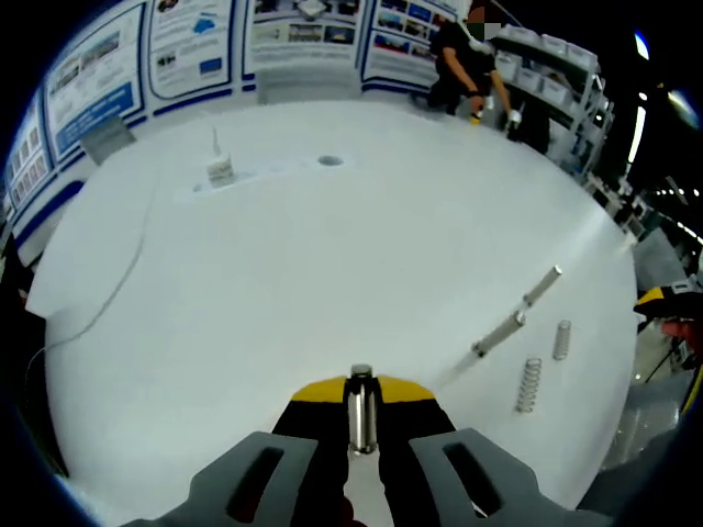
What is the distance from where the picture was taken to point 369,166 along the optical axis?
0.35 metres

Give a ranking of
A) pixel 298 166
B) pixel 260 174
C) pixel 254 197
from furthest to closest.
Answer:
pixel 298 166 > pixel 260 174 > pixel 254 197

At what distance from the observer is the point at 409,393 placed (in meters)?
0.08

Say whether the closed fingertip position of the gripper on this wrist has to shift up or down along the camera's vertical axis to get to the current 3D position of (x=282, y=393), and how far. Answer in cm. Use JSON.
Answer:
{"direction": "down", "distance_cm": 2.4}

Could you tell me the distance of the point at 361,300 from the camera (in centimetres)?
19.0

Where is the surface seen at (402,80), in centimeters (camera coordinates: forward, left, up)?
(170.3, -46.3, 184.0)

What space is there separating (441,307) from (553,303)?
17.6 centimetres

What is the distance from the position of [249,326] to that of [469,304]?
0.19m

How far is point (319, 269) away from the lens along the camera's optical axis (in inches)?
8.03

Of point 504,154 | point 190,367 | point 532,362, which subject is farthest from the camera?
point 504,154

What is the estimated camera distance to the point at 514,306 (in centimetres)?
20.4

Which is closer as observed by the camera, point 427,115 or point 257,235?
point 257,235

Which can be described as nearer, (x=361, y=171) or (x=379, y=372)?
(x=379, y=372)

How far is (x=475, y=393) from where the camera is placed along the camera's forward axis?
5.71 inches

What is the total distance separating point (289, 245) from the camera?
0.22 m

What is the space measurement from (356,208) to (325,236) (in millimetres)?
63

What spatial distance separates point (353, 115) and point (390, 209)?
48.5 centimetres

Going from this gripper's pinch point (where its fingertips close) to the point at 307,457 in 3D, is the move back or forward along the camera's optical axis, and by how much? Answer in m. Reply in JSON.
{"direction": "back", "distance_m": 0.069}

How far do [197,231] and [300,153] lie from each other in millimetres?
225

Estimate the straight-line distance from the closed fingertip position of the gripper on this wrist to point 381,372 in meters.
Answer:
0.04

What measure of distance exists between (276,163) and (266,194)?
0.09 meters

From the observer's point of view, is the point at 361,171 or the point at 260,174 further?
the point at 361,171

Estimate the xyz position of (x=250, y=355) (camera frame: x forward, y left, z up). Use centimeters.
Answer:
(14.7, 7.4, -6.2)

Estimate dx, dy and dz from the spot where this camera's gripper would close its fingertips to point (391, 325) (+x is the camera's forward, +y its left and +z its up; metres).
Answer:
(0.062, -0.025, 0.014)

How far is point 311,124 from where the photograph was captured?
1.578ft

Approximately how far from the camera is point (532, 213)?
36.1 centimetres

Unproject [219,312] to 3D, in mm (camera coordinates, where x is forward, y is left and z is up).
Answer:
(163, 109, -35)
